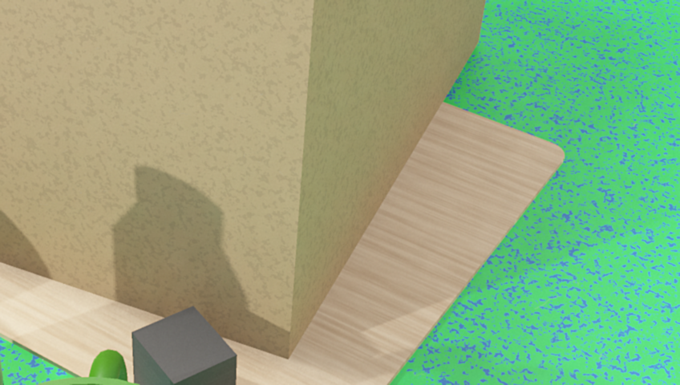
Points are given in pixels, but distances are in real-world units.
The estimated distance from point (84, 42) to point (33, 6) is twenty-three millimetres.
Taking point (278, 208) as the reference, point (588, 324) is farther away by eighty-one millimetres.
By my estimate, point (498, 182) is six hundred two millimetres from the camera.
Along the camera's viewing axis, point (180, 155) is four hundred forty-seven millimetres out.
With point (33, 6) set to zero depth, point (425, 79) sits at one hundred sixty-three millimetres.
